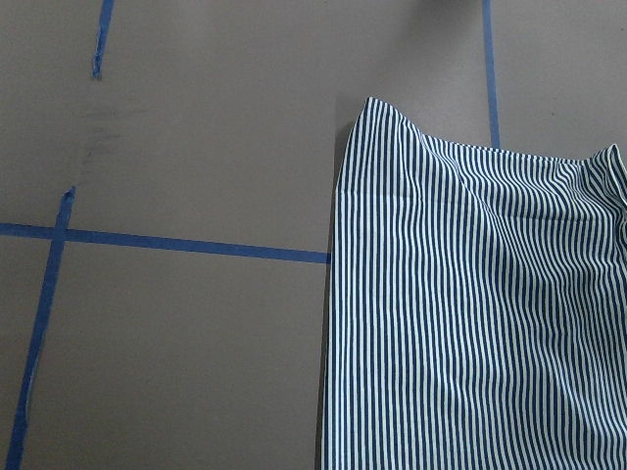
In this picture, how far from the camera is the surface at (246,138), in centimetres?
42.3 centimetres
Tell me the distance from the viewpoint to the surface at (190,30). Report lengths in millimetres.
441 millimetres
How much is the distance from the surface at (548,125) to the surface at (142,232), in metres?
0.430 metres
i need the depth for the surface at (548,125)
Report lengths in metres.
0.495 metres
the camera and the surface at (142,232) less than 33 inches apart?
yes
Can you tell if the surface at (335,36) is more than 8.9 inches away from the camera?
yes
